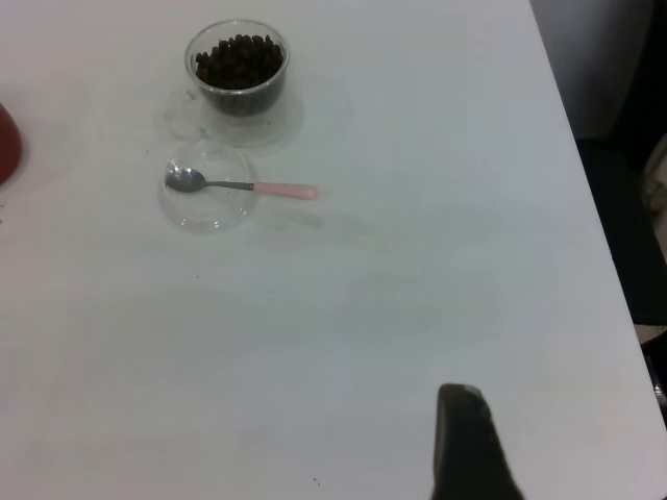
Please give distance of the point at (586, 40) from the point at (635, 408). [inches]
28.8 in
From where the camera is, is the point at (43, 72) the more distant one compared to the point at (229, 308)? True or false?
true
At what distance from the camera does the point at (586, 40) appear? [inches]
39.7 in
Estimate how far from the lens the point at (348, 231) is. [inches]
21.3 in
Please report the distance between the lens and the point at (635, 408). [inches]
18.2 in
